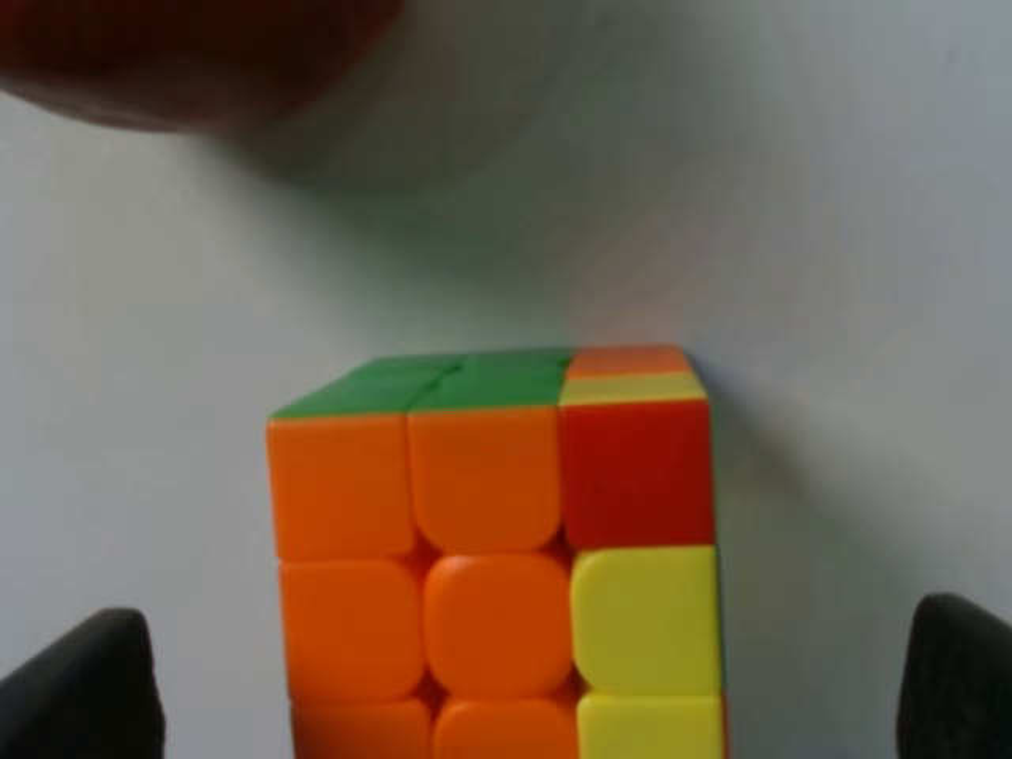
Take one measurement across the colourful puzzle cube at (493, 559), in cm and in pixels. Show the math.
Physical span ≈ 5.3 cm
Opposite edges: (280, 570), (714, 549)
Span in the image = √((714 - 280)² + (570 - 549)²) = 435 px
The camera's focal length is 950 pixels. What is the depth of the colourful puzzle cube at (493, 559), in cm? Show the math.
Depth = focal length · physical span / span in the image = 950 · 5.3 / 435 = 11.6 cm
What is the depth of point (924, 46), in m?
0.154
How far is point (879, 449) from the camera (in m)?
0.164
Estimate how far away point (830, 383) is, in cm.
16.4
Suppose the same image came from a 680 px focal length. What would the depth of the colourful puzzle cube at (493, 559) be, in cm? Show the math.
Depth = focal length · physical span / span in the image = 680 · 5.3 / 435 = 8.3 cm
